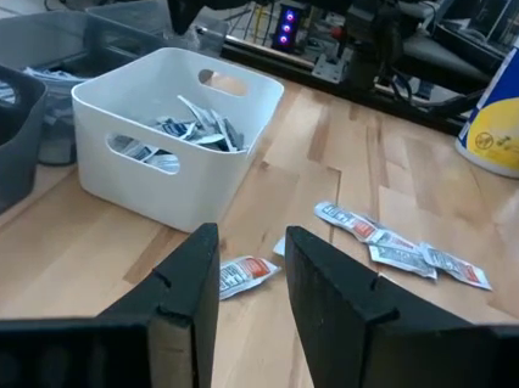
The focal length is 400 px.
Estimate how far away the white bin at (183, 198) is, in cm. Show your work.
True span ≈ 13.8 cm
Opposite edges: (73, 92), (249, 164)
Span in the image = √((249 - 73)² + (164 - 92)²) = 190 px
Distance = focal length · true span / span in the image = 400 · 13.8 / 190 = 29.1 cm
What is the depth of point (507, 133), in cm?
51.1
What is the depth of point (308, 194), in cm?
38.6
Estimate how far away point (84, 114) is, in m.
0.271
